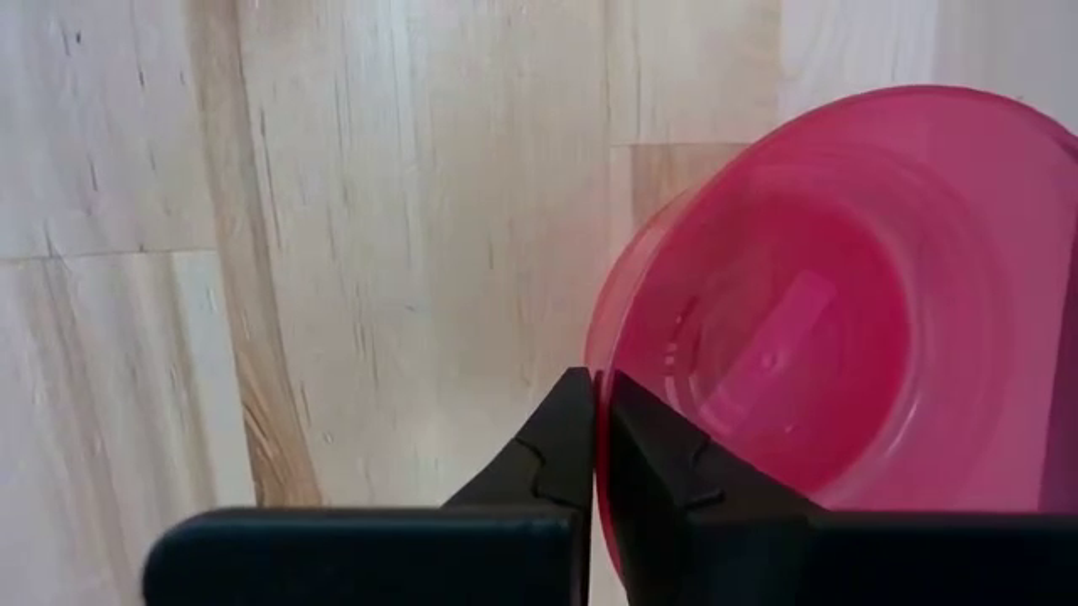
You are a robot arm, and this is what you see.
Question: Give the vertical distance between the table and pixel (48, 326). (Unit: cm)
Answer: 0.0 centimeters

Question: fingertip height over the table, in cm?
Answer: 2.8 centimeters

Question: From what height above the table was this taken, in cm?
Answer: 13.1 centimeters

